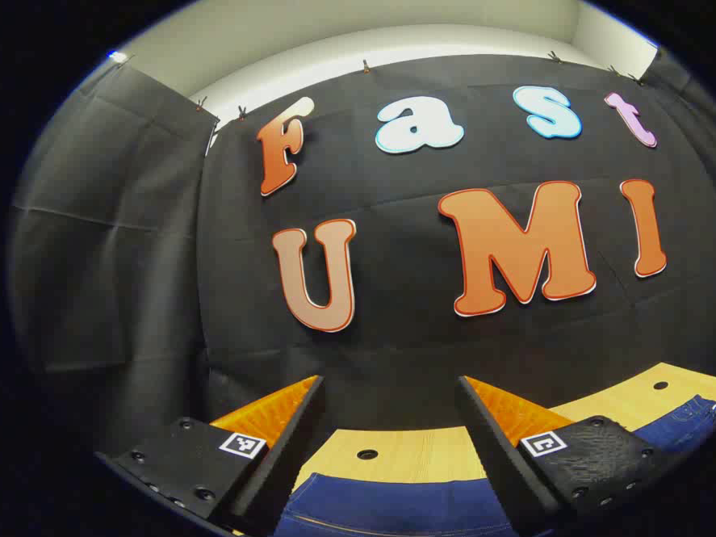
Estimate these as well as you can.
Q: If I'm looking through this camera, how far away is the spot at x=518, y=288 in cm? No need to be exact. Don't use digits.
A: fifty-one centimetres
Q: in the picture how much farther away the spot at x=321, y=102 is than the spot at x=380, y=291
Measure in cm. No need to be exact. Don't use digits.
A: eleven centimetres
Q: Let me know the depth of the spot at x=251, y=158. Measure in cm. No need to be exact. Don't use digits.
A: eighty-four centimetres
